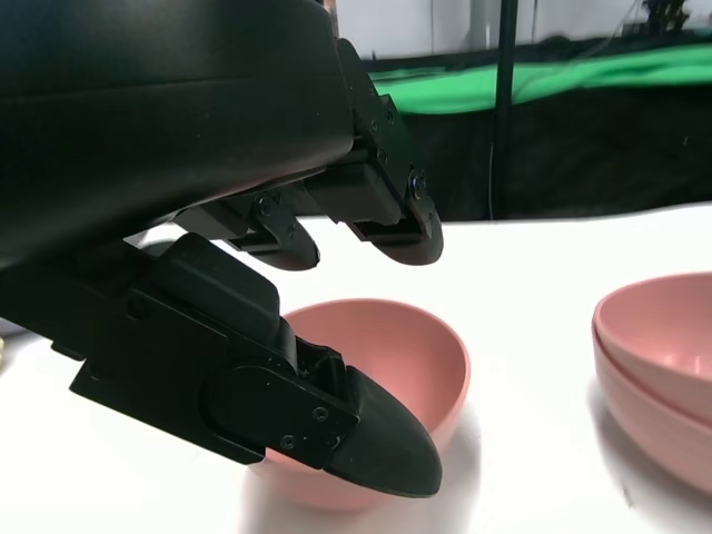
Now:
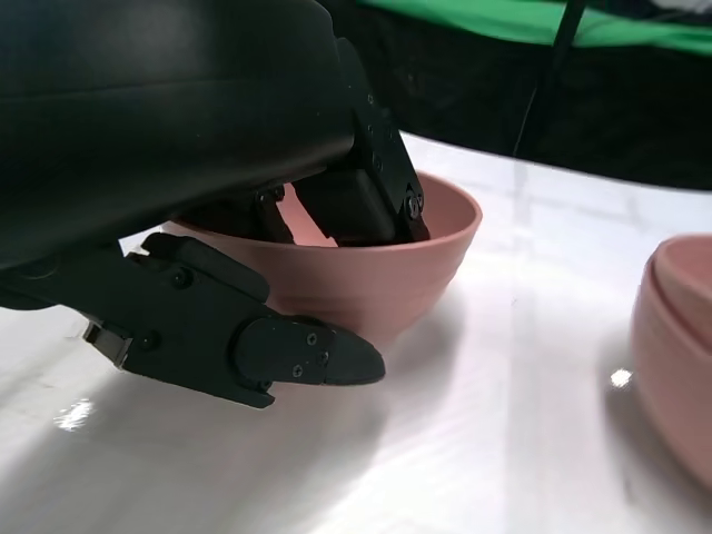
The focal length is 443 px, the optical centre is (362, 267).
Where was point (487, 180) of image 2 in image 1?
[469, 250]
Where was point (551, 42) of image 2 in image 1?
[493, 105]
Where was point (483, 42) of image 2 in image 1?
[436, 118]
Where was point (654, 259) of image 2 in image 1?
[595, 322]
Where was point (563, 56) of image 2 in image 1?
[507, 113]
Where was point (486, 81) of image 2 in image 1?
[448, 148]
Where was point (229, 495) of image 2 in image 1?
out of view
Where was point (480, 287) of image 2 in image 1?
[482, 354]
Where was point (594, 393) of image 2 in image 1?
[590, 423]
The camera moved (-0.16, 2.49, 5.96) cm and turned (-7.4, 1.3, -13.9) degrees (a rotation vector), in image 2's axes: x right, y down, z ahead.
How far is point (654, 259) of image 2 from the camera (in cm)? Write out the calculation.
Same point in image 1: (595, 322)
Lens distortion: small
Corrected for the turn = (595, 322) rotated by (7.4, -1.3, 13.9) degrees = (566, 316)
Shift in x = 566 - 654 = -88 px
Pixels from centre = 566 - 362 = 204 px
Depth = (focal length * move right - pixels from centre * move ahead) / shift = (443 * (-0.16) - 204 * 5.96) / (-88) = (-70.88 - 1215.84) / (-88) = -1286.72 / (-88) = 14.6 cm
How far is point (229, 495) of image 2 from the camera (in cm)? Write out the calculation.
Same point in image 1: out of view, so can't triangulate
Depth ~ 12.2 cm
